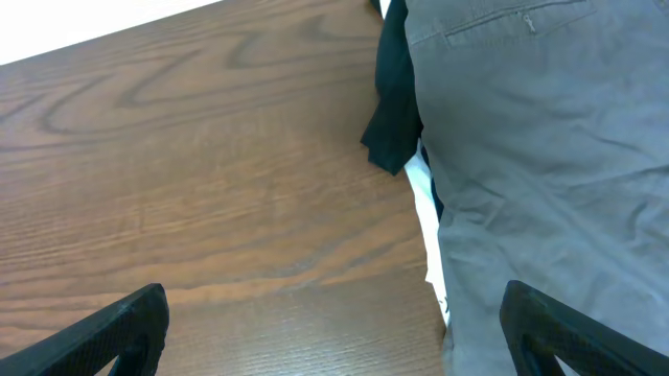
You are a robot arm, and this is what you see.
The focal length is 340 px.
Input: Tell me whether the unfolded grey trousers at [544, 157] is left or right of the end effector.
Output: Right.
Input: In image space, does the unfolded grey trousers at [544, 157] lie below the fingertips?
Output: No.
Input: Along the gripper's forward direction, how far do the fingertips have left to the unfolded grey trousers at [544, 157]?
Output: 6.9 in.
